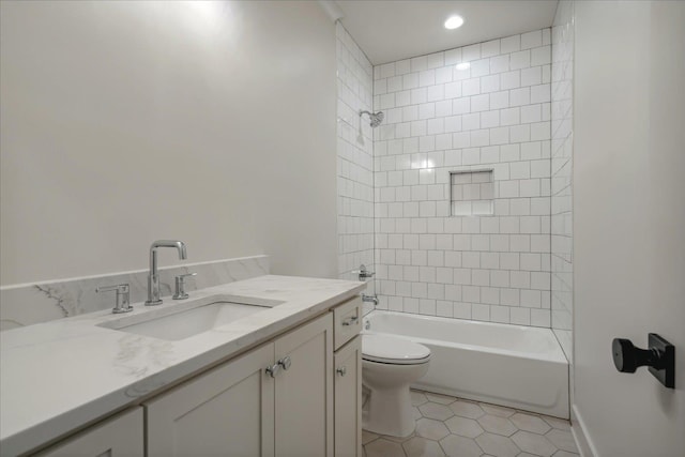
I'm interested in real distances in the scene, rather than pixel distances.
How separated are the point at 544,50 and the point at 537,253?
1.60 metres

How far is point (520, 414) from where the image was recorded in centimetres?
210

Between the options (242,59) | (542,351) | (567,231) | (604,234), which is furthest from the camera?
(542,351)

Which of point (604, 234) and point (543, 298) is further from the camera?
point (543, 298)

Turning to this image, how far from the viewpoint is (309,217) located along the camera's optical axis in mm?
2150

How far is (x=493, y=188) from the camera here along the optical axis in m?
2.80

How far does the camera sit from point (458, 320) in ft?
9.41

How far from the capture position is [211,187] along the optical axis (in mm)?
1424

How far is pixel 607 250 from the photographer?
4.12ft

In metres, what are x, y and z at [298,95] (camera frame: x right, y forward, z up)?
(-0.27, 2.05, 0.82)

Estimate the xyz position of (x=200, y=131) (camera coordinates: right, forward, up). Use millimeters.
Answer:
(-586, 1377, 402)

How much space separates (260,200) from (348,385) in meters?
0.97

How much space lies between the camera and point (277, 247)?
1.83 m

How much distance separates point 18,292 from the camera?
82 cm

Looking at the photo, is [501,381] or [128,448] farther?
[501,381]

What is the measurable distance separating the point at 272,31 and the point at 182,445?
75.8 inches

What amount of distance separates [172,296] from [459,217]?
2.41m

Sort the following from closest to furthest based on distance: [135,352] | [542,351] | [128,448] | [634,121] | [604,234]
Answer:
[128,448] → [135,352] → [634,121] → [604,234] → [542,351]

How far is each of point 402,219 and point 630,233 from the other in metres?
2.14

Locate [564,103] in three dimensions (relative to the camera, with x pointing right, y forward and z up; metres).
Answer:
(1.38, 2.07, 0.78)

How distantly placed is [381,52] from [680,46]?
8.67ft

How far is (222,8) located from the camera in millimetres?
1491

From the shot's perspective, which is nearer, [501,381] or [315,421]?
[315,421]
